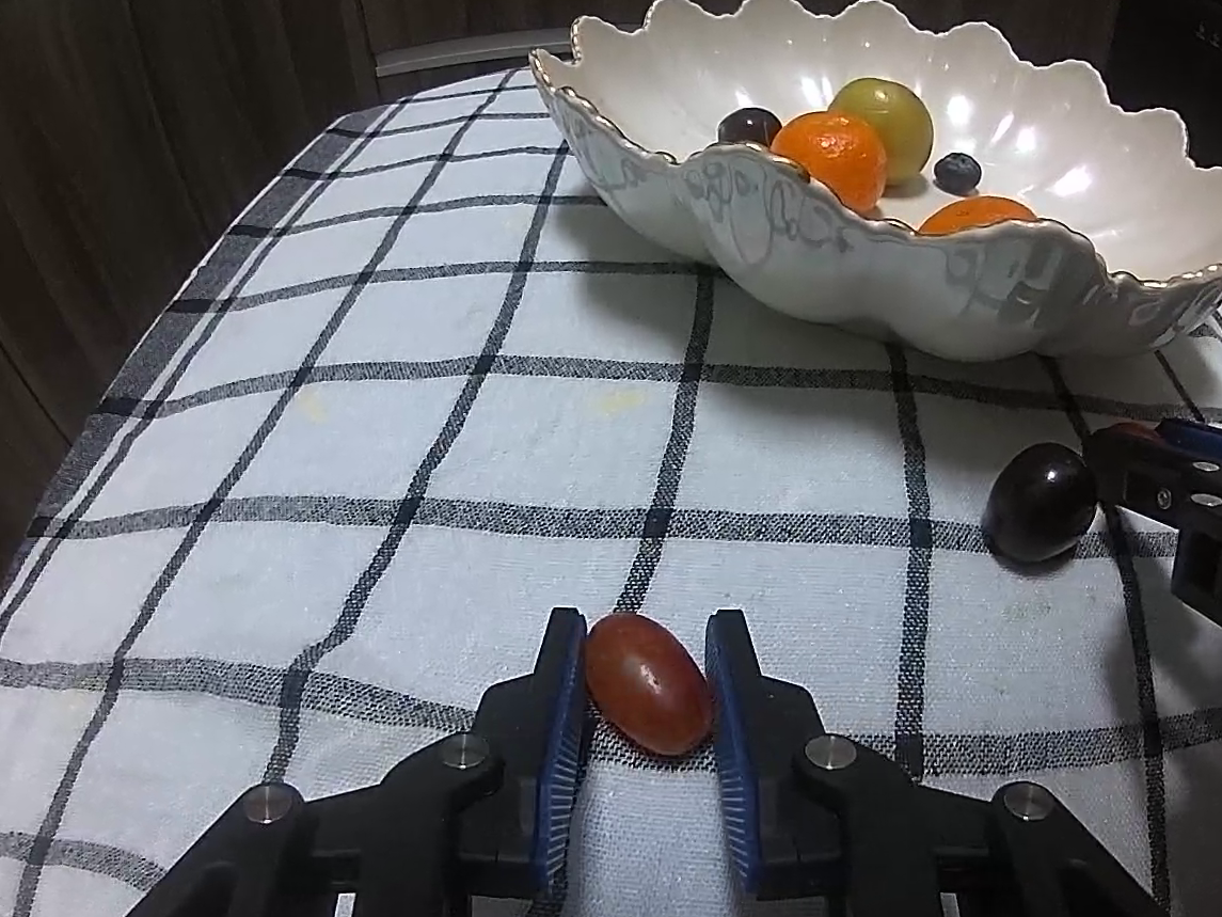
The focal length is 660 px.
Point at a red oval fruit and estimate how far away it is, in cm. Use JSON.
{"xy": [644, 678], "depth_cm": 10.5}
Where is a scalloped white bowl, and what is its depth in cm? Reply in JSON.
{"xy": [1136, 244], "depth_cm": 20.2}
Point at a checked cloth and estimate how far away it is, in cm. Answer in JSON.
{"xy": [430, 404], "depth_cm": 17.5}
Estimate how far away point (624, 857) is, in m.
0.099
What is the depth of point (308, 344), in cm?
19.4
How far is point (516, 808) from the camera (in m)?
0.068
